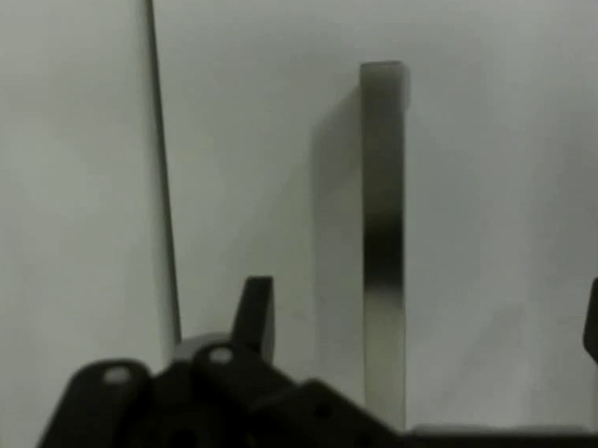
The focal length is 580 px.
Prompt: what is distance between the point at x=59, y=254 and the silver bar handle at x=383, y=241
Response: 13.9 cm

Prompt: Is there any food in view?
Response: No, there is no food in view.

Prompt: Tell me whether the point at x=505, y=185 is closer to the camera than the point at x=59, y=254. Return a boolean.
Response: True

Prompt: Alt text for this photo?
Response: Black gripper near a metal handle on a pale panel

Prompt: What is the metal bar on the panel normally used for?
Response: Pulling something open

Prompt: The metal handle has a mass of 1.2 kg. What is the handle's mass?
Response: 1.2 kg

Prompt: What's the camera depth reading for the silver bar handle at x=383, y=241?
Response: 17.5 cm

